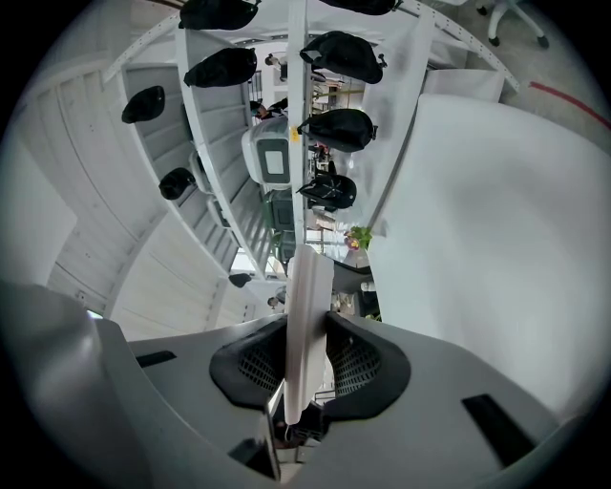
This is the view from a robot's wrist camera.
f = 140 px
Camera distance of the point at (214, 322)? 2.31 m
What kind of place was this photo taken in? It looks like an indoor room with white surfaces and a white rack or shelving frame.
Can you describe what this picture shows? A wide-angle view past a gripper with black fingers holding a pale flat object, with several black bundles or bags along white rails and people in the background.
What's the range from the camera to the point at (208, 274)? 2.49 m
Estimate depth: the point located at (310, 278). 0.09 m
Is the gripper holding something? Yes, a pale, flat object.
